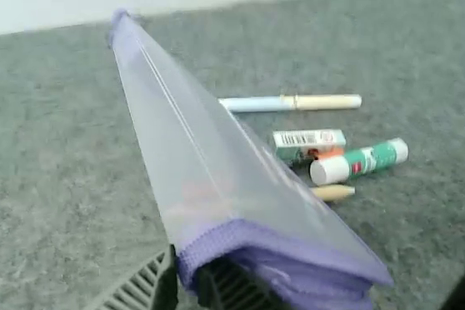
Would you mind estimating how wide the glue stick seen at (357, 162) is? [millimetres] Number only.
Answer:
19
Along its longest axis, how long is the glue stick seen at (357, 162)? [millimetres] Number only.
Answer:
83
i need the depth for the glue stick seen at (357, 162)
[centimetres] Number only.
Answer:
28
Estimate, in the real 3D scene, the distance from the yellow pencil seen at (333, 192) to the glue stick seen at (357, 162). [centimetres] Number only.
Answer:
3
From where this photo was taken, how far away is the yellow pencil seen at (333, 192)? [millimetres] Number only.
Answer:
275
